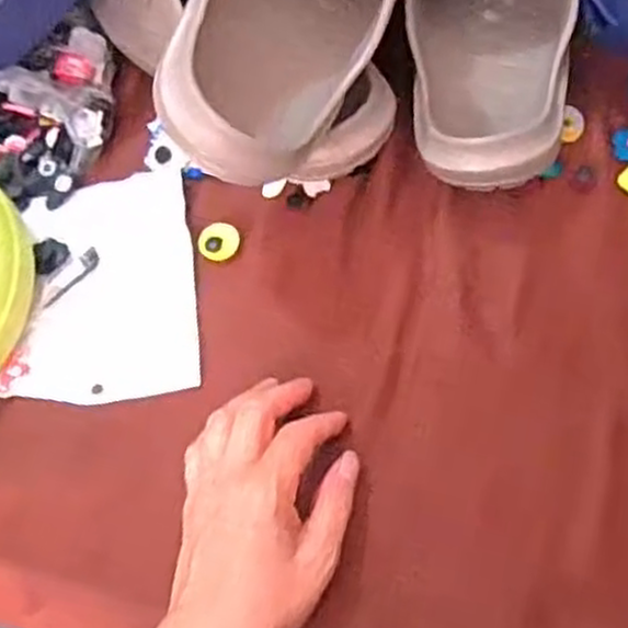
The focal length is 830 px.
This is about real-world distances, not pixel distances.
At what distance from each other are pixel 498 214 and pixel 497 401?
120 millimetres

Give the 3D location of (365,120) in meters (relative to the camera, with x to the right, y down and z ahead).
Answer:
(0.030, -0.113, 0.476)

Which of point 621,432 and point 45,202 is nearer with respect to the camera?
point 621,432

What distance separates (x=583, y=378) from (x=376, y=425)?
0.12m

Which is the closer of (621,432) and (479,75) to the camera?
(621,432)

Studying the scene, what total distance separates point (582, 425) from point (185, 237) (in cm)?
26.1

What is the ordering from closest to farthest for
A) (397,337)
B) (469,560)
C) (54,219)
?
(469,560), (397,337), (54,219)

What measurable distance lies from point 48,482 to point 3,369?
0.07m

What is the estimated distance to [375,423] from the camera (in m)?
0.47

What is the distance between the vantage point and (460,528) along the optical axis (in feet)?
1.45

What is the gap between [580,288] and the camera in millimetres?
483

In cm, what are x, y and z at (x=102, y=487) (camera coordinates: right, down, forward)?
(-11.5, 9.4, 47.2)

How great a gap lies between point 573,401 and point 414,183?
0.17 meters

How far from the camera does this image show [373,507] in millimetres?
448

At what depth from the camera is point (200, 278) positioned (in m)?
0.51

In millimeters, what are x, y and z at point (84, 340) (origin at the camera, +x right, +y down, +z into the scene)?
(-134, 15, 499)

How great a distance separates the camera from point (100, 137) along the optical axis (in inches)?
21.72

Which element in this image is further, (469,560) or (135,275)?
(135,275)

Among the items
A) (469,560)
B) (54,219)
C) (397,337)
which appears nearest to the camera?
(469,560)

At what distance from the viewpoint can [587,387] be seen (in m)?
0.46

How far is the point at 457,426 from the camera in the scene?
46.3 cm

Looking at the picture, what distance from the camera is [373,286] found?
0.50m

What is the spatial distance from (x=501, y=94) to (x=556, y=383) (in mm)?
190
